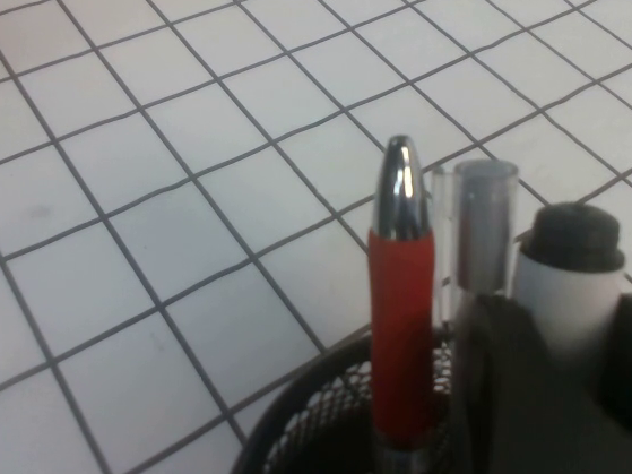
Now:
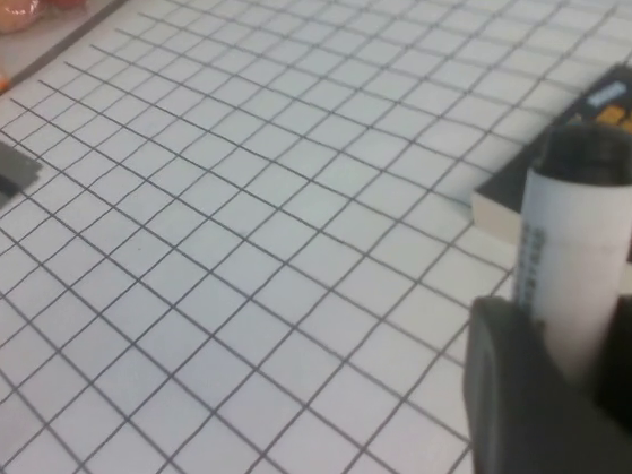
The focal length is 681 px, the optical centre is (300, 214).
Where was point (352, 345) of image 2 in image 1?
[539, 105]
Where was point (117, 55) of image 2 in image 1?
out of view
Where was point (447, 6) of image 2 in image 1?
out of view
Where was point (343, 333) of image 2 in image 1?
[527, 88]
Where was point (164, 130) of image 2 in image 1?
out of view
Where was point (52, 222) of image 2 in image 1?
out of view
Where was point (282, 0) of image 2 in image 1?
out of view
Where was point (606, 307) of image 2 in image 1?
moved
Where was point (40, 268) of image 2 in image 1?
out of view
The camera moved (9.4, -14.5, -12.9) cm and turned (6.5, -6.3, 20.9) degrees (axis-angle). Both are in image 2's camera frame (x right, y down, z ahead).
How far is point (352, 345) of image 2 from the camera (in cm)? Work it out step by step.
In image 1: (539, 105)
Lens distortion: small
With the camera's turn undone = (539, 105) rotated by (-6.5, 6.3, -20.9) degrees = (577, 85)
Shift in y = 85 − 345 = -260 px
Pixels from centre = 85 − 214 = -129 px
Depth = (focal length × move down − pixels from centre × move ahead) / shift = (681 × (-14.5) − (-129) × (-12.9)) / (-260) = (-9874.5 − 1664.1) / (-260) = -11538.6 / (-260) = 44.4 cm
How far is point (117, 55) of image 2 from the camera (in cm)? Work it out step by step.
In image 1: out of view, so can't triangulate
Depth ≈ 80.2 cm
